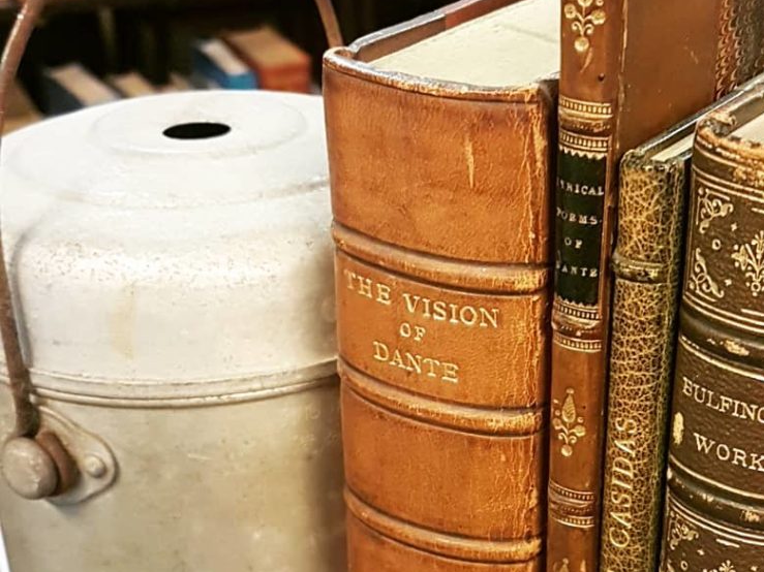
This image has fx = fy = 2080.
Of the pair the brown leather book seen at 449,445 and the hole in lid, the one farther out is the hole in lid.
